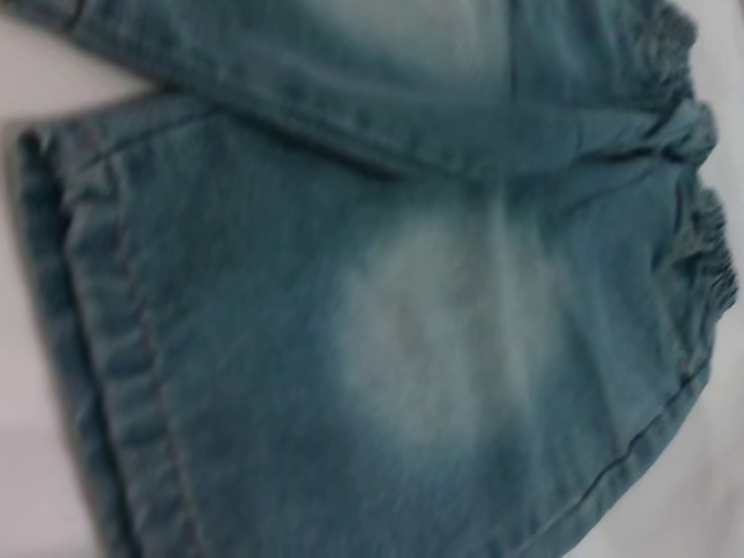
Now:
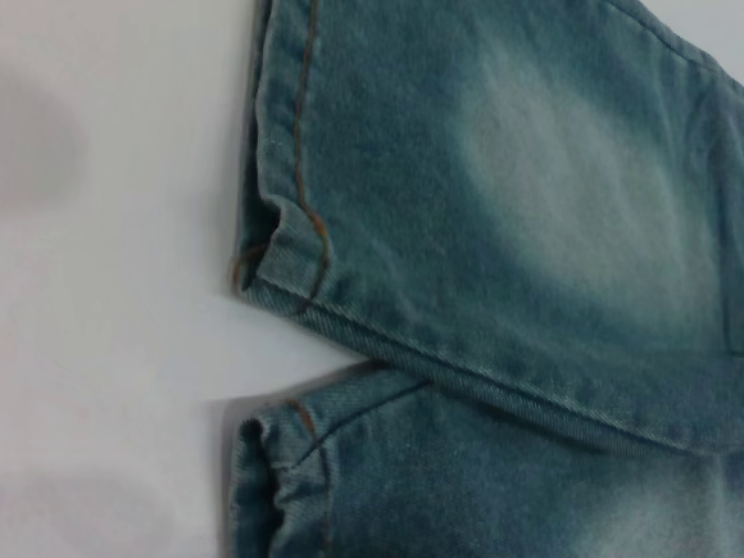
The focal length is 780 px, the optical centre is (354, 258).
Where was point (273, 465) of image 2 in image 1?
[57, 172]
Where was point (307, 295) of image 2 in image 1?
[73, 9]
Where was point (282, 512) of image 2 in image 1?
[71, 212]
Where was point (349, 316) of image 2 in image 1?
[121, 33]
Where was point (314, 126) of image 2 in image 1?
out of view
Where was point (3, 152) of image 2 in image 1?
out of view
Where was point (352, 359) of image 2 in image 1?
[134, 84]
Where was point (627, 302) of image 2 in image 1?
[417, 52]
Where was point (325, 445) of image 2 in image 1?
[111, 160]
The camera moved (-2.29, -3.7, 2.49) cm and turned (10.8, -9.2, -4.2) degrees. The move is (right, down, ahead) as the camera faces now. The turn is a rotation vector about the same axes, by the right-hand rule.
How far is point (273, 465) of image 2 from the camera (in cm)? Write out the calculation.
Match in image 1: (57, 172)
Lens distortion: small
Without the rotation = (57, 172) rotated by (-10.8, 9.2, 4.2) degrees = (196, 304)
Parallax in y = 304 - 465 = -161 px
Pixels from centre = 304 - 258 = 46 px
Depth = (focal length · move down - pixels from centre · move ahead) / parallax = (780 · (-3.7) - 46 · 2.49) / (-161) = (-2886 - 114.54) / (-161) = -3000.54 / (-161) = 18.6 cm
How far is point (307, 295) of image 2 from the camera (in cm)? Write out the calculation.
Match in image 1: (73, 9)
Lens distortion: small
Without the rotation = (73, 9) rotated by (-10.8, 9.2, 4.2) degrees = (229, 157)
Parallax in y = 157 - 295 = -138 px
Pixels from centre = 157 - 258 = -101 px
Depth = (focal length · move down - pixels from centre · move ahead) / parallax = (780 · (-3.7) - (-101) · 2.49) / (-138) = (-2886 - (-251.49)) / (-138) = -2634.51 / (-138) = 19.1 cm
